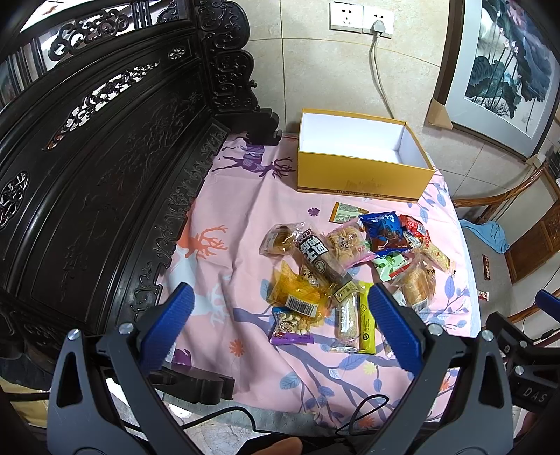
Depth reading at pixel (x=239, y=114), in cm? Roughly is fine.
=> 57 centimeters
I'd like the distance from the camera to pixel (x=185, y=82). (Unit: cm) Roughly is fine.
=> 40 centimeters
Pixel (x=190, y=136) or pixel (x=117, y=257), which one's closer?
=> pixel (x=117, y=257)
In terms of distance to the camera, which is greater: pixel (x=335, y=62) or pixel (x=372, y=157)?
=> pixel (x=372, y=157)
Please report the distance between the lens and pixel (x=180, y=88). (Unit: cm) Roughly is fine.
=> 39 centimeters
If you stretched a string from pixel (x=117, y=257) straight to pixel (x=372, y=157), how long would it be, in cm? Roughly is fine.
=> 68 centimeters
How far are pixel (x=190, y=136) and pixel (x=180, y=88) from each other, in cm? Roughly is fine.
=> 13 centimeters
